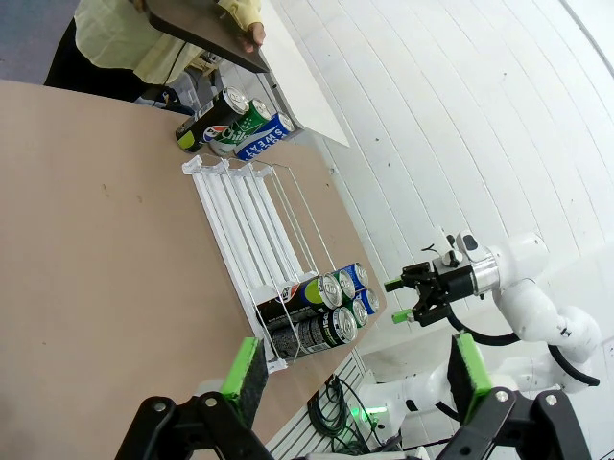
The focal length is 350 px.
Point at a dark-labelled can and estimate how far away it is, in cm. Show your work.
Location: (317, 296)
Edge pixels: (294, 285), (306, 318)
Apparent span = sqrt((306 - 294)^2 + (318 - 285)^2) = 35 px
Actual span: about 5.4 cm
Distance = focal length * actual span / apparent span = 350 * 5.4 / 35 = 54.0 cm
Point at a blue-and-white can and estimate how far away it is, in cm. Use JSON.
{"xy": [280, 125], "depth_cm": 67.0}
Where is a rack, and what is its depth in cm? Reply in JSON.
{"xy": [240, 192], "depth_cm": 67.2}
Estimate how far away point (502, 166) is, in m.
1.66
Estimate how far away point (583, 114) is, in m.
1.40
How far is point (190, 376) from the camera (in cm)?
40.9
